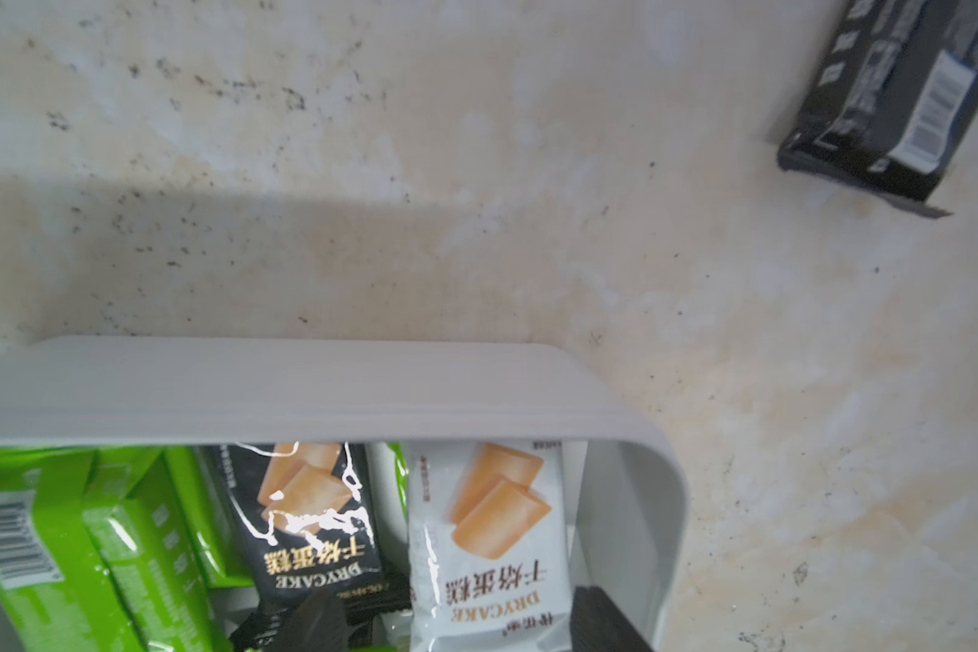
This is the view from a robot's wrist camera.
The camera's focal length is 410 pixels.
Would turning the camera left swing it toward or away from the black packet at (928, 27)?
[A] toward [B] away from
B
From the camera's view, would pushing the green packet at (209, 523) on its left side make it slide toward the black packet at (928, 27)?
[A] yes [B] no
A
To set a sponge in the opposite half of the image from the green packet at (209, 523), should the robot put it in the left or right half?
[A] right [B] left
A
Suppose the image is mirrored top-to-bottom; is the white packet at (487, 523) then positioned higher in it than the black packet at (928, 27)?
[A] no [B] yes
B
